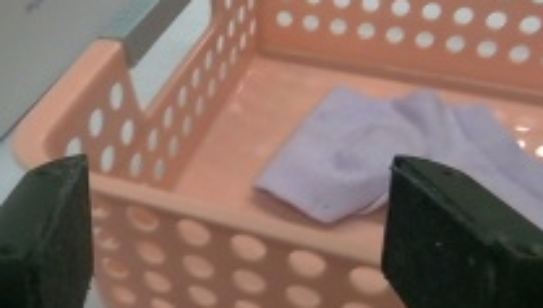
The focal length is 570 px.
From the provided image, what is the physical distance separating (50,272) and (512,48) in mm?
279

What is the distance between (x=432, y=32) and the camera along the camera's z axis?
0.995 ft

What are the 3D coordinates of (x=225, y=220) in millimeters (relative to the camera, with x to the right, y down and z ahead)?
(-11, 16, 134)

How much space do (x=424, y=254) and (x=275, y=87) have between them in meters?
0.23

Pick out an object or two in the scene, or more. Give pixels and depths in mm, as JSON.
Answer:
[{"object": "pink basket", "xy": [327, 293], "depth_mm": 146}]

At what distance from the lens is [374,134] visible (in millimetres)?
256

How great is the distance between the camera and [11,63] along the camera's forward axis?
259 millimetres

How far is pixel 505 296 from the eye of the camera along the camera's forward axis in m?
0.07

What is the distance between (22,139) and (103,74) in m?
0.04

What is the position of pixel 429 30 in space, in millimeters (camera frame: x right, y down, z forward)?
(79, -63, 303)

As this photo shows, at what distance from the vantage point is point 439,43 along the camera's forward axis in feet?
1.00

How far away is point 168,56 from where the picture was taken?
0.33 metres

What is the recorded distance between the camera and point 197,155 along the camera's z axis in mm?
265

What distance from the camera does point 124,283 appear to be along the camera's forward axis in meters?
0.18

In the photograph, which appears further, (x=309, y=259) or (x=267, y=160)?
(x=267, y=160)

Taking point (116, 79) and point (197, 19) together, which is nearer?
point (116, 79)

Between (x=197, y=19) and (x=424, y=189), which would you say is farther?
(x=197, y=19)
